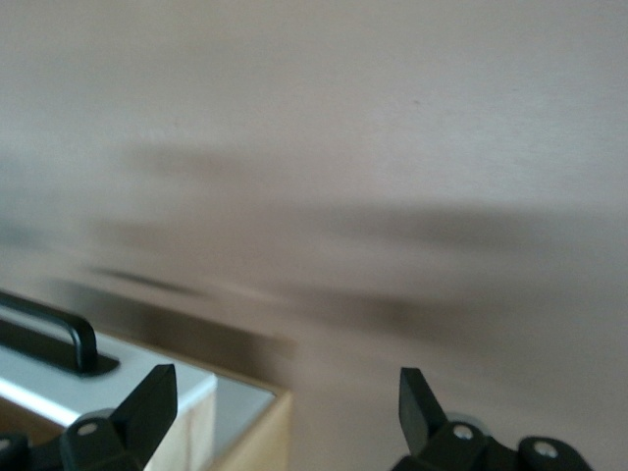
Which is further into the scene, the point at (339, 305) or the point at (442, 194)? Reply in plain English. The point at (339, 305), it's more distant.
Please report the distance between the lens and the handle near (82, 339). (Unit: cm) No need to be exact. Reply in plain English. Looks like 27 cm.
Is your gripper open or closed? My gripper is open, with a wide gap between its two fingers.
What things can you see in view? I can see a wooden box-like object with a grey top, a black handle, a smooth metallic-looking surface and my two black gripper fingers.
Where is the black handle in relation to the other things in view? The black handle is on the grey top of the wooden box-like object.
